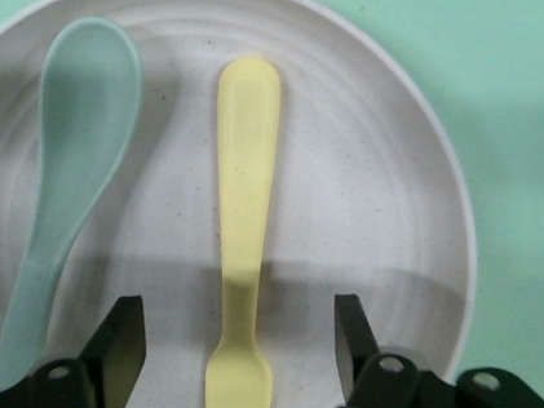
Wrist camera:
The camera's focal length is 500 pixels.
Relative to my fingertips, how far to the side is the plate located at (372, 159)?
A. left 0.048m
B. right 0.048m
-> B
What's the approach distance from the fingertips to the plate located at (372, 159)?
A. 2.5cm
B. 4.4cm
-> A
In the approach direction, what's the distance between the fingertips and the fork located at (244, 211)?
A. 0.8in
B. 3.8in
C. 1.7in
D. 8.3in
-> A
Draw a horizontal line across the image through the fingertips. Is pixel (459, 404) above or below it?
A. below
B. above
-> A
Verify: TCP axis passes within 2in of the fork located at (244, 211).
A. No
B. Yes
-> B
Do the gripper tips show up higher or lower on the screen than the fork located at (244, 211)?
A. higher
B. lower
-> B
